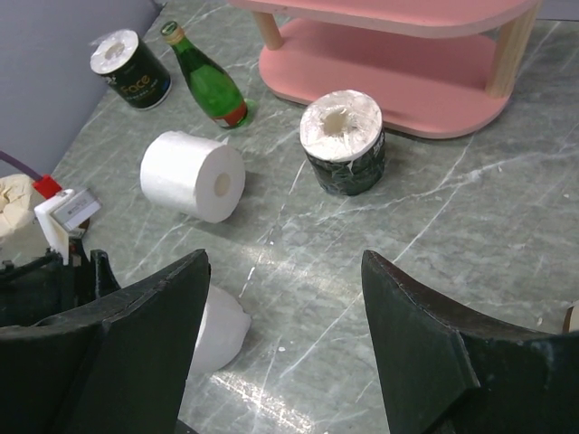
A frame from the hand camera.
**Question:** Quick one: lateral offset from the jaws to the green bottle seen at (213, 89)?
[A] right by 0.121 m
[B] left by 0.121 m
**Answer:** [B] left by 0.121 m

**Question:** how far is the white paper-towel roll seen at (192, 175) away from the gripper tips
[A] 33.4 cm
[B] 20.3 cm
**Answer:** [A] 33.4 cm

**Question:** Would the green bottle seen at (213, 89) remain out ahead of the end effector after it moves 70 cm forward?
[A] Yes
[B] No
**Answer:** [B] No

